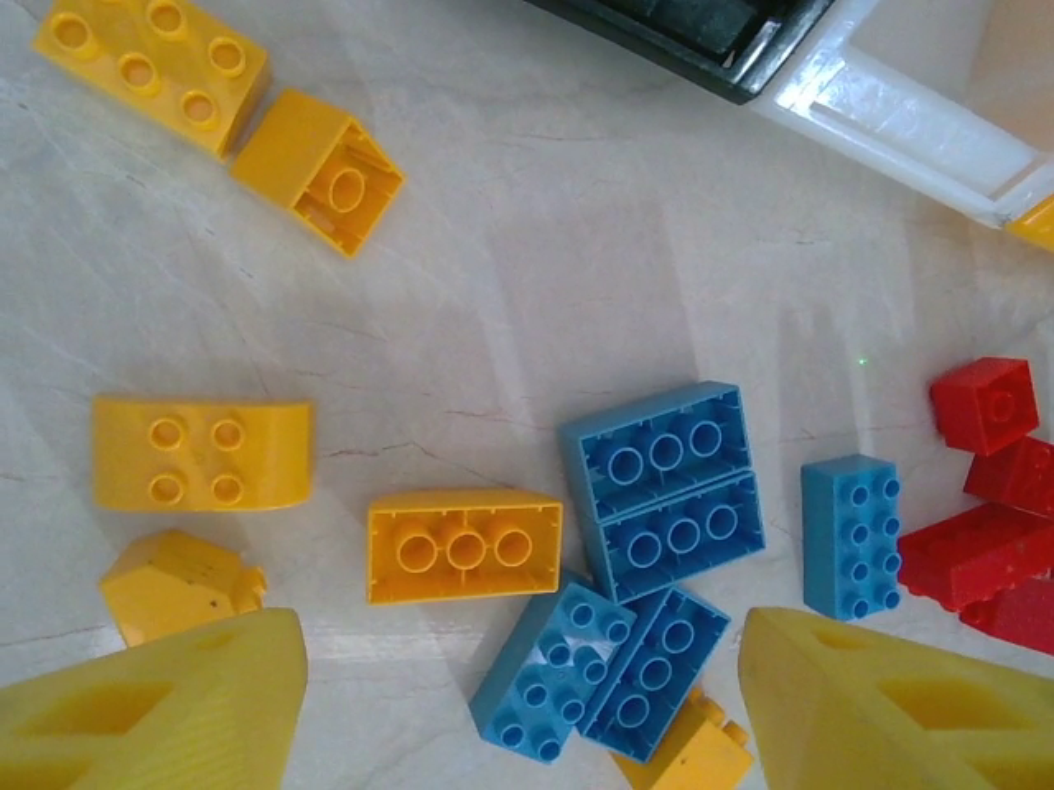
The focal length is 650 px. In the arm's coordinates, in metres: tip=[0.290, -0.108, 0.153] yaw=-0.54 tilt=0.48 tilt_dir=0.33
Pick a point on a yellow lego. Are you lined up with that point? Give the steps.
Yellow lego: pixel (465, 545)
Where the gripper would land: (394, 465)
Gap right in the picture ≈ 0.021 m
Gap up in the picture ≈ -0.026 m
Picture right, in the arm's axes = (cos(yaw), sin(yaw)) = (cos(-0.54), sin(-0.54)) = (0.858, -0.514)
Picture up, in the arm's axes = (-sin(yaw), cos(yaw)) = (0.514, 0.858)
Move = gap right × picture right + gap up × picture up = 0.021 × (0.858, -0.514) + (-0.026) × (0.514, 0.858) = (0.005, -0.033) m
Goal = tip + move = (0.290, -0.108) + (0.005, -0.033) = (0.295, -0.141) m
Distance to move = √(0.005² + (-0.033)²) = 0.033 m
Lined up (within 0.02 m)? 0.033 ≥ 0.02, so no
